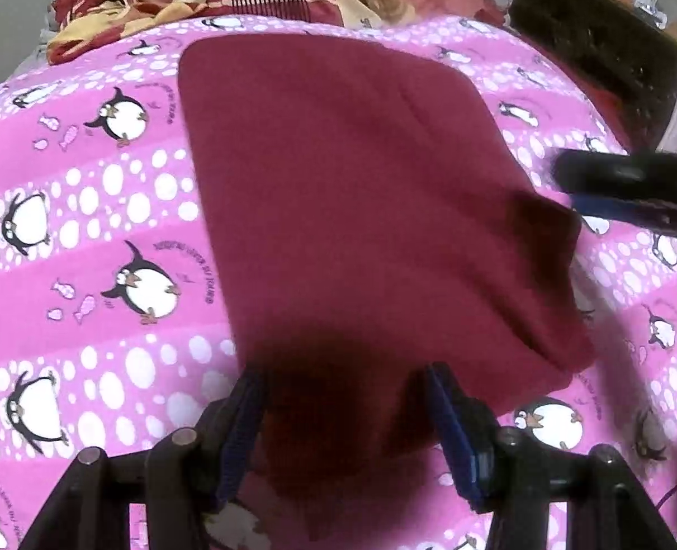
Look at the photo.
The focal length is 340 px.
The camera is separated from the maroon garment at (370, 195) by 173 mm.
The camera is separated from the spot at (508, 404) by 150 mm.
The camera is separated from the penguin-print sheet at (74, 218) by 193 mm.
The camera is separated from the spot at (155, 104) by 209 mm.
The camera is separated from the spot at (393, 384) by 146 mm.
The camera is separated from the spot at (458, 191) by 181 mm.
